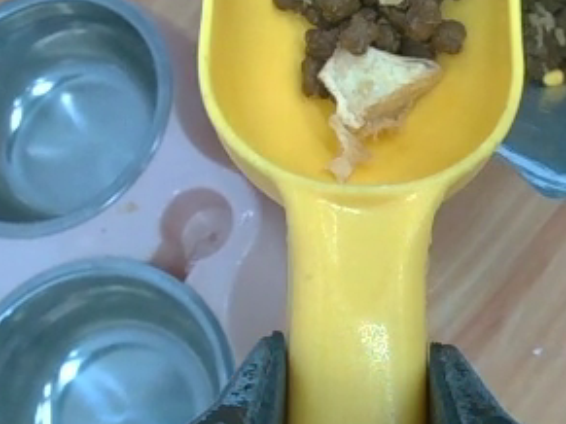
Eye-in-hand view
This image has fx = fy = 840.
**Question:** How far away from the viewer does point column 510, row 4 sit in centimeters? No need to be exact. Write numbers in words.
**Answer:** Sixteen centimetres.

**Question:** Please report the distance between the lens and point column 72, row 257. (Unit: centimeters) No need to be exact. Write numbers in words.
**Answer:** Thirty-nine centimetres.

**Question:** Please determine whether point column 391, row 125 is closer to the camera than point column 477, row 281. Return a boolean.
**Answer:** True

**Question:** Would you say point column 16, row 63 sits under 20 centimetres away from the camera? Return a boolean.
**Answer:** False

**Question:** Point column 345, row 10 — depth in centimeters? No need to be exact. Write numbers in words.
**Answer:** Eighteen centimetres.

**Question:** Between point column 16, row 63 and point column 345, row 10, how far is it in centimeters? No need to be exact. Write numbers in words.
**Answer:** Thirty-two centimetres.

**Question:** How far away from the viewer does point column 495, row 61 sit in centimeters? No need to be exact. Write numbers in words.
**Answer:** Sixteen centimetres.

